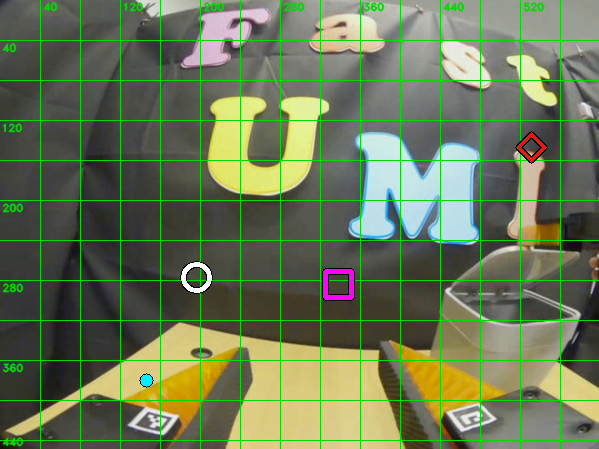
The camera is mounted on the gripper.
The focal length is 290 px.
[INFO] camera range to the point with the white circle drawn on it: 791mm.
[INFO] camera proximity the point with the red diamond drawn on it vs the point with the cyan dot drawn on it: The point with the cyan dot drawn on it.
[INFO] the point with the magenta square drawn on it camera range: 761mm.
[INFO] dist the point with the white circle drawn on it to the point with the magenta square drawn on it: 423mm.
